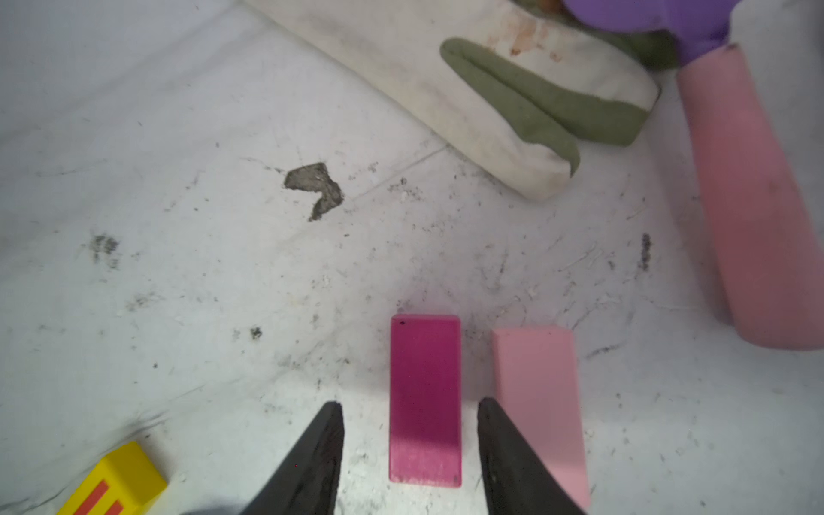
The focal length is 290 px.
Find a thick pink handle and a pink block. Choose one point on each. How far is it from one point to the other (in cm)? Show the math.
Thick pink handle: at (713, 83), depth ≈ 10.2 cm
Pink block: at (425, 367), depth ≈ 11.8 cm
Offset in the image plane ≈ 14.2 cm
Depth offset = 11.8 - 10.2 = 1.6 cm
Total distance = √(offset in the image plane² + depth offset²) = √(14.2² + 1.6²) = 14.3 cm
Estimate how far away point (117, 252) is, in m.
0.156
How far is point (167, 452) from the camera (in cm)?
14.2
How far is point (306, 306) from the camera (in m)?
0.141
